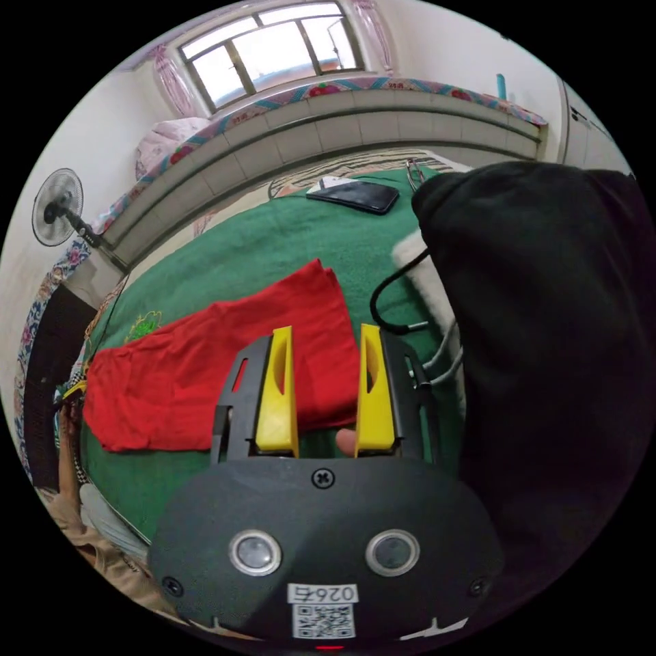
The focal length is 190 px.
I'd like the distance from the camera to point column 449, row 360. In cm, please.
16.8 centimeters.

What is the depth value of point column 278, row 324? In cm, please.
22.6 centimeters.

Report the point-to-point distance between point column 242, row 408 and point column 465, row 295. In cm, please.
11.0 centimeters.

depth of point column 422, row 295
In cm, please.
18.1 centimeters.

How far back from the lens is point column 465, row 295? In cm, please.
7.6 centimeters.

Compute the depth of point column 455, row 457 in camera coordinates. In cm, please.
13.2 centimeters.

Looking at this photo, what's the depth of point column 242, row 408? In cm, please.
7.0 centimeters.

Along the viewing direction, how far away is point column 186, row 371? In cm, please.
22.9 centimeters.

